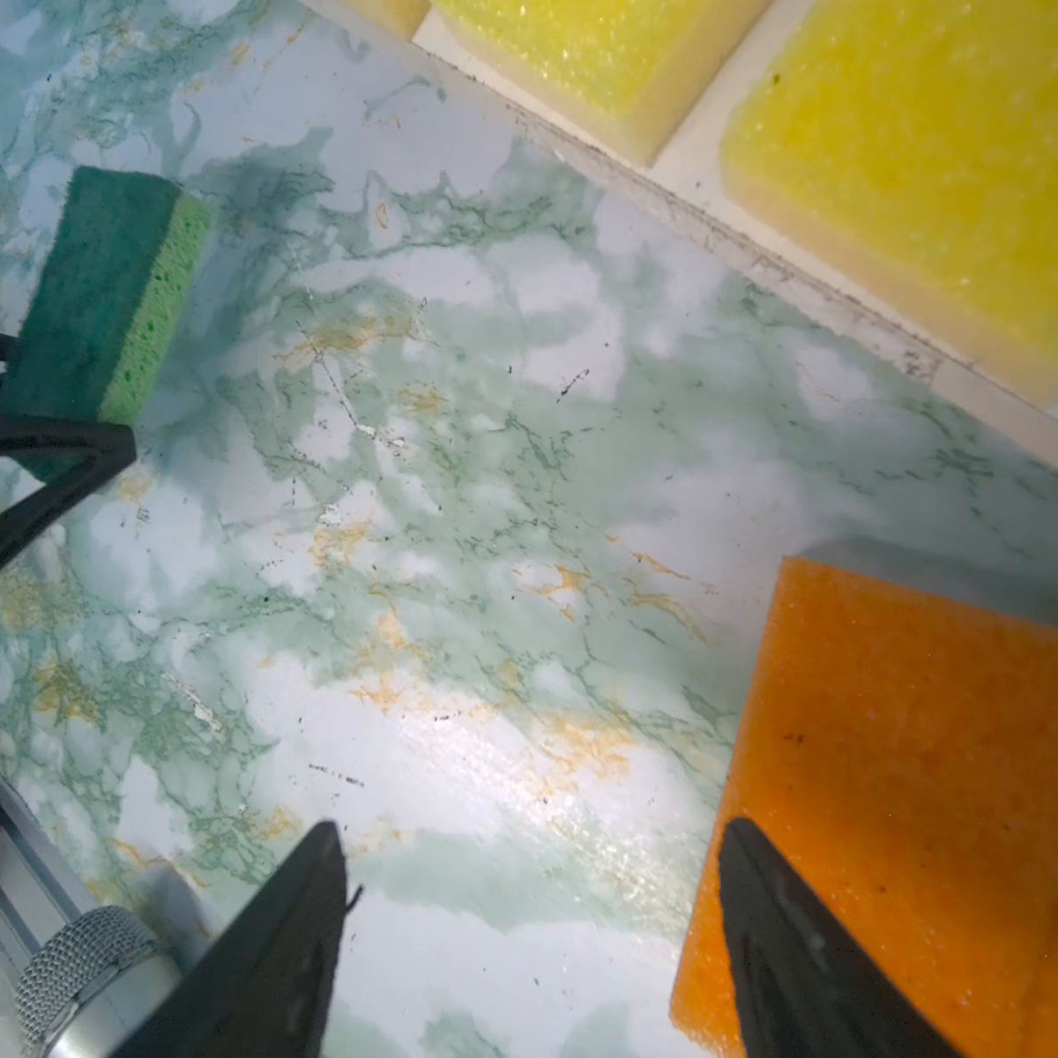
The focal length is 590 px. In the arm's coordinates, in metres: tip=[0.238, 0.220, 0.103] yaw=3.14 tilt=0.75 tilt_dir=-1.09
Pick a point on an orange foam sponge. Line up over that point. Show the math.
Orange foam sponge: at (926, 711)
Spot straight below the gripper: (647, 744)
Error right in the picture ~ 0.069 m
Error up in the picture ~ 0.015 m
Picture right, in the arm's axes = (cos(yaw), sin(yaw)) = (cos(3.14), sin(3.14)) = (-1.000, 0.002)
Picture up, in the arm's axes = (-sin(yaw), cos(yaw)) = (-0.002, -1.000)
Move = error right * picture right + error up * picture up = 0.069 * (-1.000, 0.002) + 0.015 * (-0.002, -1.000) = (-0.069, -0.015) m
Target = tip + move = (0.238, 0.220) + (-0.069, -0.015) = (0.169, 0.205) m
Distance to move = sqrt((-0.069)**2 + (-0.015)**2) = 0.071 m
Lined up already (within 0.02 m)? 0.071 >= 0.02, so no
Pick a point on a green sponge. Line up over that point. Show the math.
Green sponge: at (97, 332)
Spot straight below the gripper: (647, 744)
Error right in the picture ~ -0.191 m
Error up in the picture ~ 0.138 m
Picture right, in the arm's axes = (cos(yaw), sin(yaw)) = (cos(3.14), sin(3.14)) = (-1.000, 0.002)
Picture up, in the arm's axes = (-sin(yaw), cos(yaw)) = (-0.002, -1.000)
Move = error right * picture right + error up * picture up = -0.191 * (-1.000, 0.002) + 0.138 * (-0.002, -1.000) = (0.191, -0.138) m
Target = tip + move = (0.238, 0.220) + (0.191, -0.138) = (0.429, 0.082) m
Distance to move = sqrt(0.191**2 + (-0.138)**2) = 0.236 m
Lined up already (within 0.02 m)? 0.236 >= 0.02, so no
